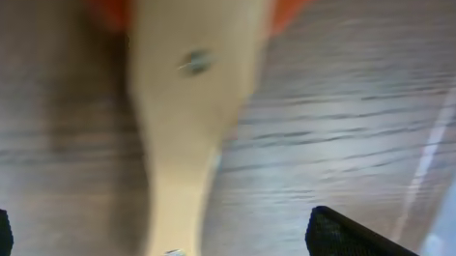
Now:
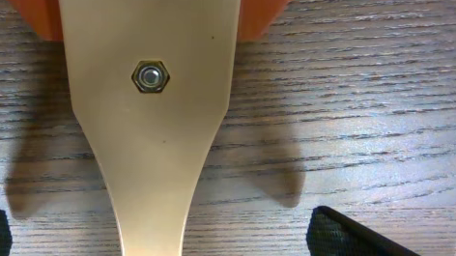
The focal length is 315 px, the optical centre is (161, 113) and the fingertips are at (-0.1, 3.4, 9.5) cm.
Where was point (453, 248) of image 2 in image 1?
[404, 207]
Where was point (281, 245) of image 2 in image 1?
[273, 207]
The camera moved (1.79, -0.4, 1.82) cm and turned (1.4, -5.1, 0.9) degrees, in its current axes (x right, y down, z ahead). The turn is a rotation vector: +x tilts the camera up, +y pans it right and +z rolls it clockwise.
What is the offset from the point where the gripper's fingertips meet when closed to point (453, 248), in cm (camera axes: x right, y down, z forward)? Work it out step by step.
Match in image 1: (404, 207)
Lens distortion: small
Without the rotation = (404, 207) rotated by (-1.4, 5.1, -0.9) degrees = (456, 219)
Disparity in y = 219 - 248 = -29 px
Pixels from centre = 219 - 113 = 106 px
Depth = (focal length * move down - pixels from centre * move ahead) / disparity = (315 * (-0.4) - 106 * 1.82) / (-29) = (-126 - 192.92) / (-29) = -318.92 / (-29) = 11.0 cm
Right of the camera = (x - centre x) * depth / focal length = (453 - 161) * 11.0 / 315 = 10.2 cm
Down from the camera = (y - centre y) * depth / focal length = (248 - 113) * 11.0 / 315 = 4.7 cm
Offset = (right, down, depth) - fingertips = (10.2, 4.7, 11.0) - (-0.1, 3.4, 9.5) = (10.3, 1.3, 1.5) cm
If I closed now, would that point be between the fingertips? no
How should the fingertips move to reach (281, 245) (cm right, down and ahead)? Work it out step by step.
Match in image 1: (273, 207)
Lens distortion: small
Without the rotation = (273, 207) rotated by (-1.4, 5.1, -0.9) degrees = (308, 217)
Disparity in y = 217 - 245 = -28 px
Pixels from centre = 217 - 113 = 104 px
Depth = (focal length * move down - pixels from centre * move ahead) / disparity = (315 * (-0.4) - 104 * 1.82) / (-28) = (-126 - 189.28) / (-28) = -315.28 / (-28) = 11.3 cm
Right of the camera = (x - centre x) * depth / focal length = (281 - 161) * 11.3 / 315 = 4.3 cm
Down from the camera = (y - centre y) * depth / focal length = (245 - 113) * 11.3 / 315 = 4.7 cm
Offset = (right, down, depth) - fingertips = (4.3, 4.7, 11.3) - (-0.1, 3.4, 9.5) = (4.4, 1.3, 1.8) cm
If I closed now, would that point be between the fingertips? no
